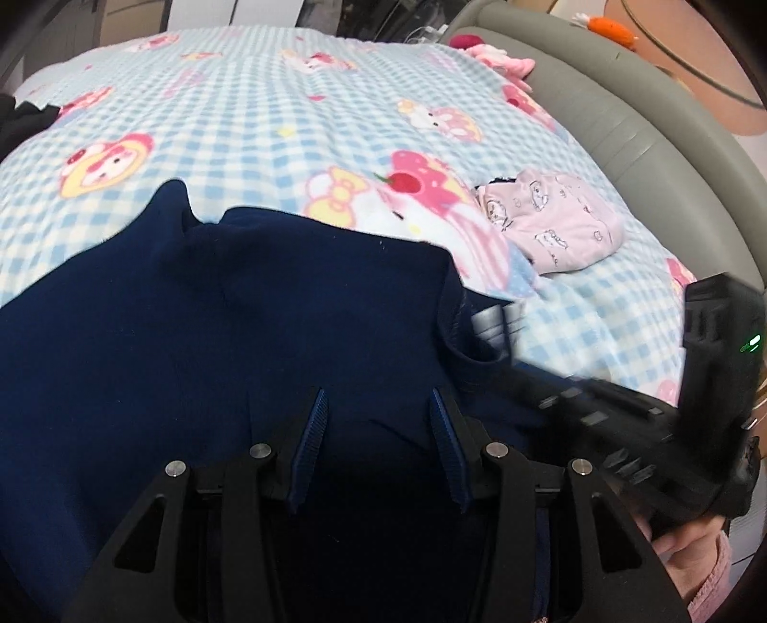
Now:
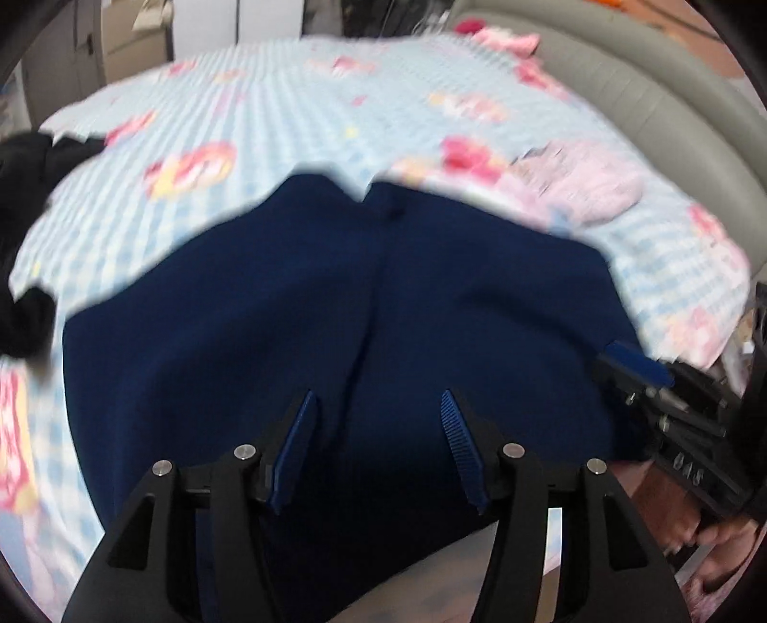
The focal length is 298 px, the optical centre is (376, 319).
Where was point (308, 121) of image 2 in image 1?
[247, 114]
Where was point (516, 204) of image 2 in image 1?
[468, 238]
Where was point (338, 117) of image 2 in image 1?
[282, 113]
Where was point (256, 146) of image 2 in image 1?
[177, 139]
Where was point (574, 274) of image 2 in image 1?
hidden
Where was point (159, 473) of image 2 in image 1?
on the gripper
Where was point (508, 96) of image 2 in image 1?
[489, 115]
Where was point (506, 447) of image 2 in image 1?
on the gripper
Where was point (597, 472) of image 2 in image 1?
on the gripper
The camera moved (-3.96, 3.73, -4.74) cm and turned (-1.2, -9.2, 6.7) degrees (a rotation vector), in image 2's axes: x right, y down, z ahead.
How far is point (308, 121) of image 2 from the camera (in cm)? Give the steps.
In image 1: (247, 114)
Lens distortion: too large to triangulate
Depth by eye ≈ 31.0 cm
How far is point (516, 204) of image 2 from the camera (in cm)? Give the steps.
In image 1: (468, 238)
Lens distortion: too large to triangulate
Depth by eye ≈ 25.8 cm
